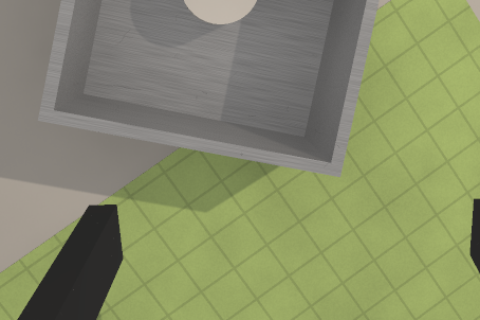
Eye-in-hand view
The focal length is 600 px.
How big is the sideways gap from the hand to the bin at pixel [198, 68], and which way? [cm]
Left: 3.8 cm.
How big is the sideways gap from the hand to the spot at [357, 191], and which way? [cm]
Right: 3.0 cm.
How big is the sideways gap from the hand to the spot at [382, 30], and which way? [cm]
Right: 3.9 cm.
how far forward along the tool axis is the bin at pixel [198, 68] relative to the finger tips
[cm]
~11.2 cm.
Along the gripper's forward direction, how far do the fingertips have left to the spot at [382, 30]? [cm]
~12.9 cm.
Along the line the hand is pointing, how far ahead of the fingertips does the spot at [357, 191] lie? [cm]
~11.2 cm.
